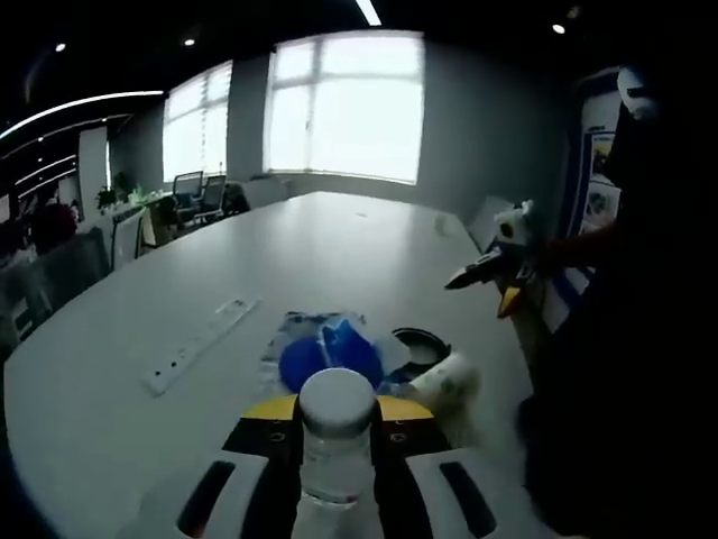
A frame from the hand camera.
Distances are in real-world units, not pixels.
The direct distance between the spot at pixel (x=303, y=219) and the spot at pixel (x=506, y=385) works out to 91 centimetres.
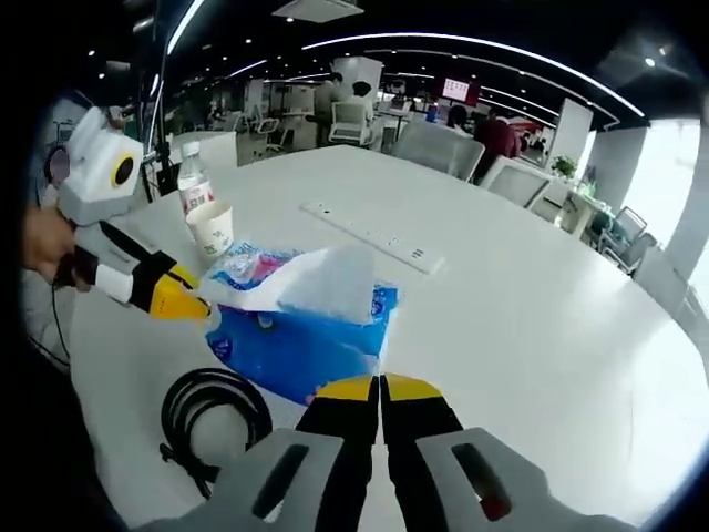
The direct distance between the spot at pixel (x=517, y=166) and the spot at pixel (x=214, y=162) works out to 206 centimetres.
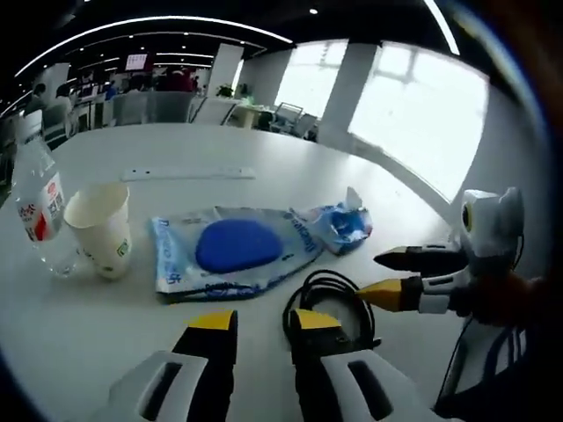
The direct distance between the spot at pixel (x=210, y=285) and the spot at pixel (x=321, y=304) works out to 13 centimetres.
